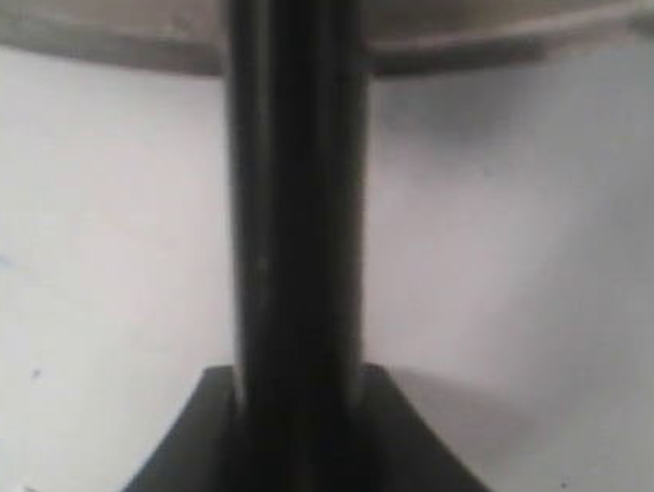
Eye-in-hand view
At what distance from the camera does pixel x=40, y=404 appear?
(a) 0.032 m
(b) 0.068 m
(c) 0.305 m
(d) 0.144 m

(d) 0.144 m

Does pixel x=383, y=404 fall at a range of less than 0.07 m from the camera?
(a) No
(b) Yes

(a) No

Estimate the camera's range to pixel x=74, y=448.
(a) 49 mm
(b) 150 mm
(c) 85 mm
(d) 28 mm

(b) 150 mm

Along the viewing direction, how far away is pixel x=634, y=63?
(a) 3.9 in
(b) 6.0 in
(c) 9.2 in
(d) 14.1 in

(a) 3.9 in

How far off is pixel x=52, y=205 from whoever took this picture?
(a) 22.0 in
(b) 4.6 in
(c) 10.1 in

(b) 4.6 in

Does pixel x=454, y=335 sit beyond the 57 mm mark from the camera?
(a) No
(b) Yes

(b) Yes

